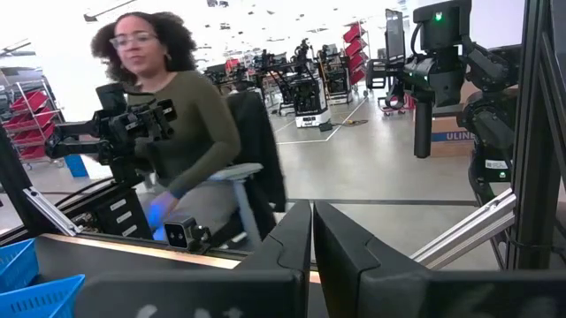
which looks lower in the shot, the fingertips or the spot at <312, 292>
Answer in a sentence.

In the shot, the spot at <312, 292> appears lower than the fingertips.

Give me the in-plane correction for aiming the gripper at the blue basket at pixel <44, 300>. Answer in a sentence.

To face the blue basket at pixel <44, 300> head-on, the hand should translate 292 mm to the left and 211 mm down.

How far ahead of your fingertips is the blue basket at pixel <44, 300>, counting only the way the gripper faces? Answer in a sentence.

Looking down the gripper's axis, the fingertips are behind the blue basket at pixel <44, 300> by 158 mm.

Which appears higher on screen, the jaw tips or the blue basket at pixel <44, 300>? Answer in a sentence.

The jaw tips are higher in the frame.

